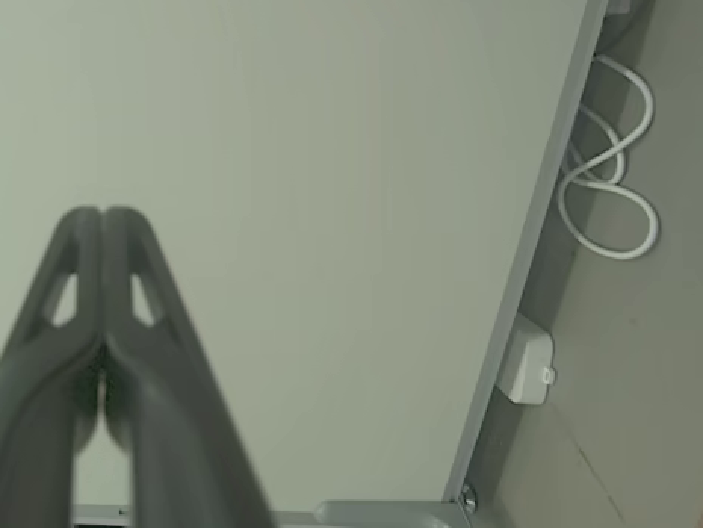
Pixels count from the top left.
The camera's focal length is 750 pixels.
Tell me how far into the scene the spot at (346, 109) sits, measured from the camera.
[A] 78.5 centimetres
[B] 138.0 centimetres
A
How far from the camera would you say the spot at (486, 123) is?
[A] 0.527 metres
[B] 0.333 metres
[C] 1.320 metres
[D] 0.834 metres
D
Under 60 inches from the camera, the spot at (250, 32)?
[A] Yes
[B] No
A
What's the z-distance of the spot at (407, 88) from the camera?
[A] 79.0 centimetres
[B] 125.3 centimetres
A
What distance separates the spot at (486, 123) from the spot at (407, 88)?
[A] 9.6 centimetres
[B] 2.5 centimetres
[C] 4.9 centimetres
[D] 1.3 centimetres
A
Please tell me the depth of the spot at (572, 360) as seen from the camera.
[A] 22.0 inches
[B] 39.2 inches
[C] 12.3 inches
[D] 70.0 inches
B
